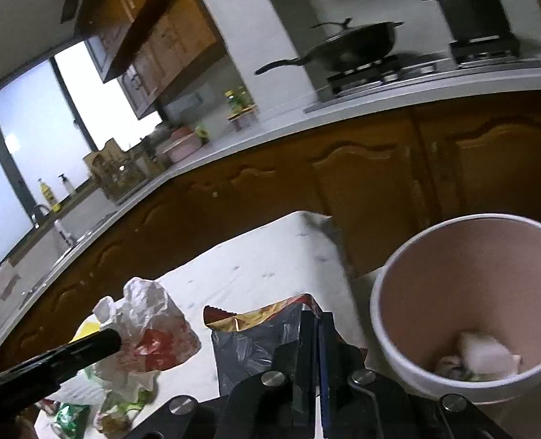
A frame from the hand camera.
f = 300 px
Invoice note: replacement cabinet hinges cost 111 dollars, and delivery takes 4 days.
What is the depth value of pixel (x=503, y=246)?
25.2 centimeters
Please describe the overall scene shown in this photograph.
The photograph shows a tilted view of a kitchen with brown wooden cabinets, a long countertop and a dark pan on a stove. In the foreground, a black mechanical gripper is in front of a white surface, with a dark packet and plastic packaging nearby. A large, round, white-rimmed container is visible on the right.
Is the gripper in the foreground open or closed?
Closed, or nearly so
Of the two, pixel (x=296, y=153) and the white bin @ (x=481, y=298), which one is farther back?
pixel (x=296, y=153)
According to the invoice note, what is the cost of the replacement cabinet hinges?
The replacement cabinet hinges cost 111 dollars.
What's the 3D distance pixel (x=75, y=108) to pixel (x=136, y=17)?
100.3 centimeters
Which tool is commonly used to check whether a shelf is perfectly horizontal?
A spirit level
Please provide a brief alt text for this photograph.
Tilted view of a kitchen from a gripper
